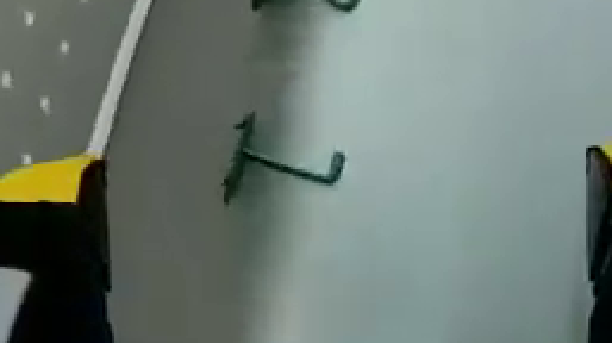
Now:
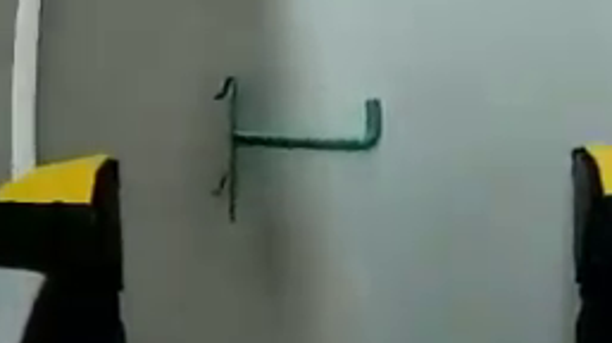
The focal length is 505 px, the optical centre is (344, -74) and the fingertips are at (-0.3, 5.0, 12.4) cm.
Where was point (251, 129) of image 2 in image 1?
[256, 151]
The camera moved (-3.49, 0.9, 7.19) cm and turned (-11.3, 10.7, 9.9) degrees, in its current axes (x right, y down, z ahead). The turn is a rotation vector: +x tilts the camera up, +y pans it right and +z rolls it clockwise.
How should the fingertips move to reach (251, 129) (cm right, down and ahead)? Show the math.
Match in image 1: (256, 151)
Lens distortion: too large to triangulate
Estimated depth ≈ 13.5 cm
Right of the camera ≈ -2.7 cm
Down from the camera ≈ 5.8 cm
Offset = (right, down, depth) − fingertips = (-2.7, 5.8, 13.5) − (-0.3, 5.0, 12.4) = (-2.4, 0.8, 1.1) cm
Between the fingers? maybe
